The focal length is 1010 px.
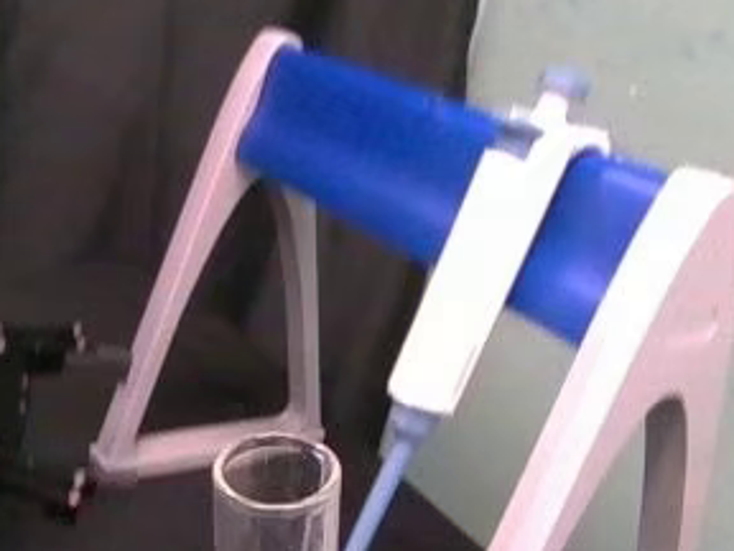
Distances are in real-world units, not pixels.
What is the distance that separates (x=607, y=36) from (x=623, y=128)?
80mm

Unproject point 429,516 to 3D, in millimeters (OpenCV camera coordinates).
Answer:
(39, 155, 657)

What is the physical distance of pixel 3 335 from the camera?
474mm

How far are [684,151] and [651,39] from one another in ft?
0.320

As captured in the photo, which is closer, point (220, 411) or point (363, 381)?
point (220, 411)

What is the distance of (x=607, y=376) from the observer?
0.370 metres

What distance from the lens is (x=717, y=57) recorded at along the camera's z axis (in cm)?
82.8

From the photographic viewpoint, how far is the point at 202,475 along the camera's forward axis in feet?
2.101

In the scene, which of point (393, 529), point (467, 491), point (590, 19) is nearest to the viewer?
point (393, 529)

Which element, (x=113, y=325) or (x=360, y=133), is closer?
(x=360, y=133)

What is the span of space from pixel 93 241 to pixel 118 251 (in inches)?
1.12

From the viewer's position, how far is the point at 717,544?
2.811 feet

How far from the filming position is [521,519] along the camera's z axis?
1.277 ft

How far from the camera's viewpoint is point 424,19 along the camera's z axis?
98.6cm

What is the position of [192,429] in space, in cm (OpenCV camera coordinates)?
(-12.3, 10.9, 69.6)

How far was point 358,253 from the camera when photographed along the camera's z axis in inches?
41.65

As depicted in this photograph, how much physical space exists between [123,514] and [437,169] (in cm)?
28.5

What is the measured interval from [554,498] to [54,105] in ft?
2.101

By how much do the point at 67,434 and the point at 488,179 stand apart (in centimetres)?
38.1

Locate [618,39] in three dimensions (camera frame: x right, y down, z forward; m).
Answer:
(0.208, -0.199, 0.899)

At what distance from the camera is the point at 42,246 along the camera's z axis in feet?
3.002

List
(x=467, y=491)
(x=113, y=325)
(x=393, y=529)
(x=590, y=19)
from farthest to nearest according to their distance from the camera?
(x=467, y=491)
(x=590, y=19)
(x=113, y=325)
(x=393, y=529)

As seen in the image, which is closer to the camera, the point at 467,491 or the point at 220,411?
the point at 220,411
